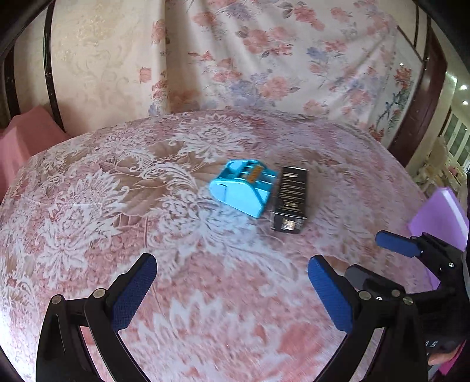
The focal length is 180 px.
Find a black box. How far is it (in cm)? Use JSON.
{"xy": [291, 200], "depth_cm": 20.7}
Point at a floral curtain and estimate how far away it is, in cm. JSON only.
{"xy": [279, 59], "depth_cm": 50.8}
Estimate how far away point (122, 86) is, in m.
0.51
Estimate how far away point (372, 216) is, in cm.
25.2
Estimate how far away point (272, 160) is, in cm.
31.1
